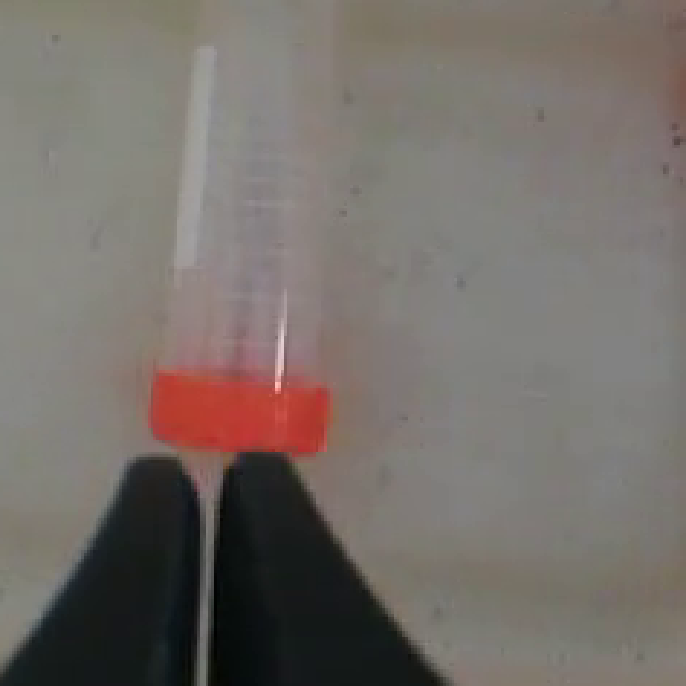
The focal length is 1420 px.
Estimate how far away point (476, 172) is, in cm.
28.9
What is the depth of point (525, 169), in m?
0.29
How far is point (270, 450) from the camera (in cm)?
28.4
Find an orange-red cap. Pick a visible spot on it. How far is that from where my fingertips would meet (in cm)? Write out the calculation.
Where the fingertips would meet: at (211, 561), depth ≈ 12.0 cm
Orange-red cap: at (201, 409), depth ≈ 28.6 cm
Forward = object depth - fingertip depth = 28.6 - 12.0 = 16.6 cm
Right of the fingertips ≈ -0.3 cm
Down from the fingertips ≈ 1.4 cm
Straight-line distance = √(forward² + right² + down²) = √(16.6² + (-0.3)² + 1.4²) = 16.7 cm
